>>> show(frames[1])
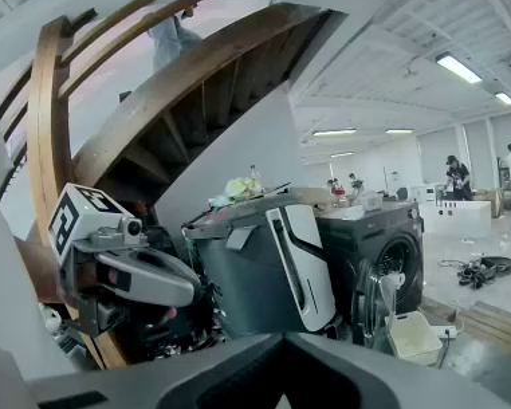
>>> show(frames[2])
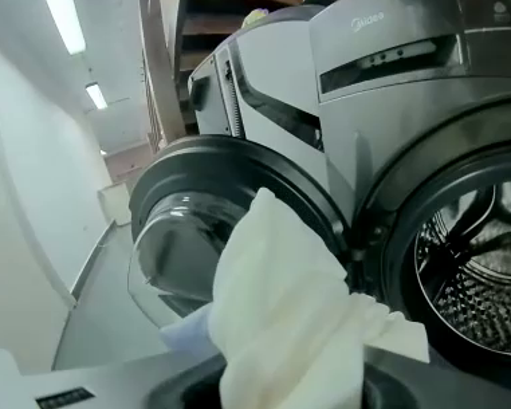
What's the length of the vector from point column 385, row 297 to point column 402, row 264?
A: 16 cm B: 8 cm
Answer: B
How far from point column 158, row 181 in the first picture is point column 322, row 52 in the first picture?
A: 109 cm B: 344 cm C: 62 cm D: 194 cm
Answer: D
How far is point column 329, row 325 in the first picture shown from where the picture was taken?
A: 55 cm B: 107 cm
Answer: B
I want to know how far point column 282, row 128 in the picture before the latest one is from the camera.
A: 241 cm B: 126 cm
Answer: A
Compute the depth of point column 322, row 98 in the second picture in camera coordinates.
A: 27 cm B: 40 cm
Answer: A
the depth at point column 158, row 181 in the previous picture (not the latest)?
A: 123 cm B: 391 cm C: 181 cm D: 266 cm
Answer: C
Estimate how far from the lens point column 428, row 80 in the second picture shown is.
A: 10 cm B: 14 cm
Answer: B
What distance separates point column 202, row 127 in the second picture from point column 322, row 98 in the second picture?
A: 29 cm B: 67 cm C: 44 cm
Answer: B
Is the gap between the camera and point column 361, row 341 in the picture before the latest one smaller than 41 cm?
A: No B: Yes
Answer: A
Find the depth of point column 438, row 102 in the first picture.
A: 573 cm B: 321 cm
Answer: B
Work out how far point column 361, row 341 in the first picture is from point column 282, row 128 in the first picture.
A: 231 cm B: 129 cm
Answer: A
